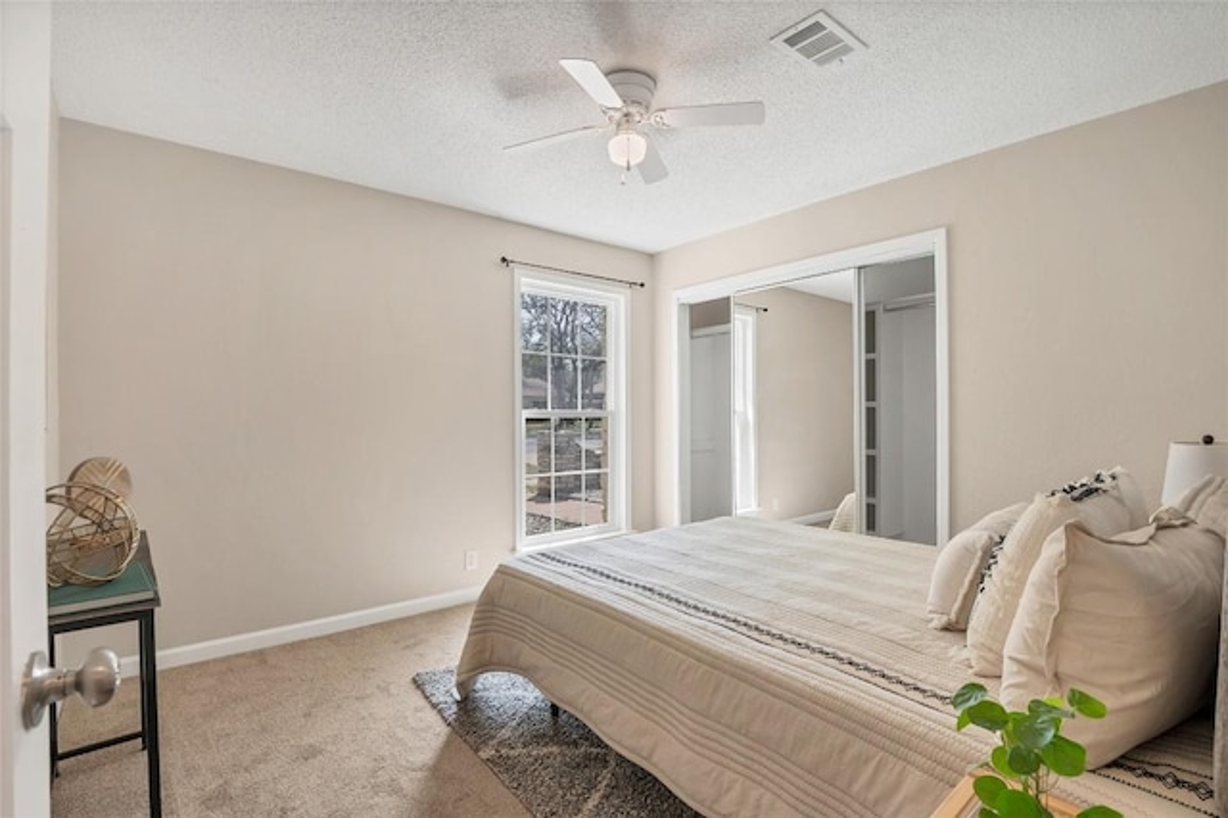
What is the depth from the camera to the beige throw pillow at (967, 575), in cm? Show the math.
Edges: (1013, 504), (949, 631)
Real span parallel to the image plane ≈ 40.7 cm
Span in the image = √((1013 - 949)² + (631 - 504)²) = 142 px
Focal length ≈ 610 px
Distance from the camera = focal length × real span / span in the image = 610 × 40.7 / 142 = 174.8 cm
